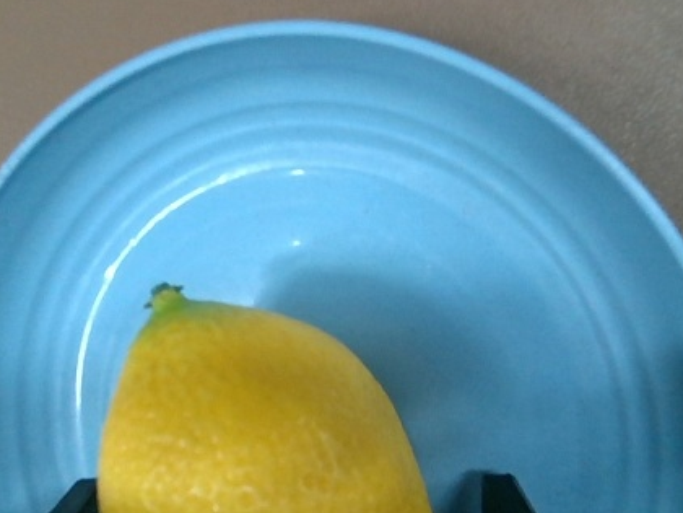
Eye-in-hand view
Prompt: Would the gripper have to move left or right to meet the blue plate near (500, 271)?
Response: right

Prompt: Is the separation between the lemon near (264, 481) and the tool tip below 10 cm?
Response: yes

